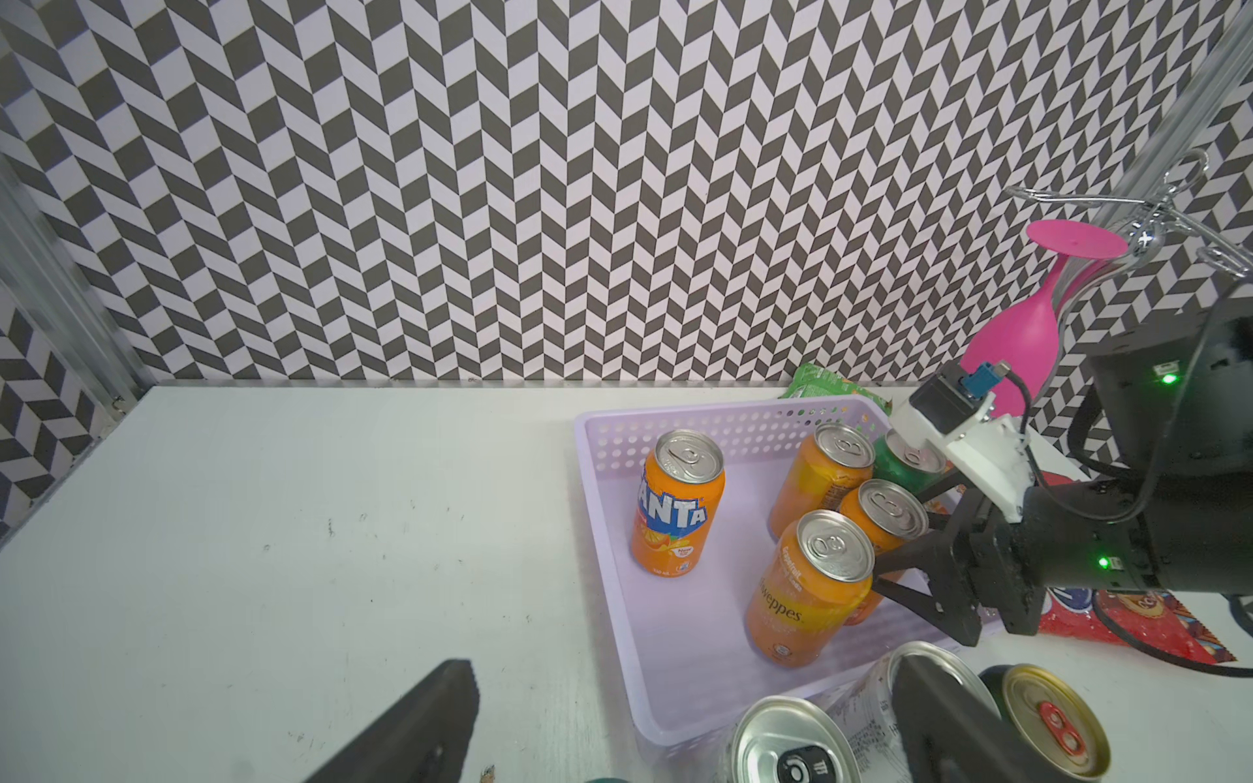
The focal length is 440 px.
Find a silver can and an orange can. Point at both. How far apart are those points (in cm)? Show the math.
Silver can: pixel (859, 708), depth ~ 23.3 cm
Orange can: pixel (833, 463), depth ~ 36.7 cm
Gap across the image ~ 11.5 cm
Depth gap = 36.7 - 23.3 = 13.4 cm
Total distance = sqrt(gap across the image**2 + depth gap**2) = sqrt(11.5**2 + 13.4**2) = 17.7 cm
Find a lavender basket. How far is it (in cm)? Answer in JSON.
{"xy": [698, 673], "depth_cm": 33.8}
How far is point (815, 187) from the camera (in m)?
0.500
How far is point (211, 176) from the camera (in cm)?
37.1
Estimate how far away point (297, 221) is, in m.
0.404
